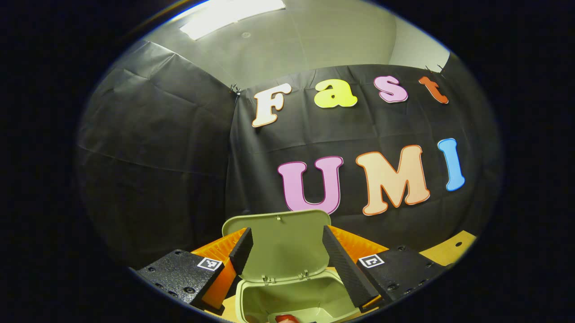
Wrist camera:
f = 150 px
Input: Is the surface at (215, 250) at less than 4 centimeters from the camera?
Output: no
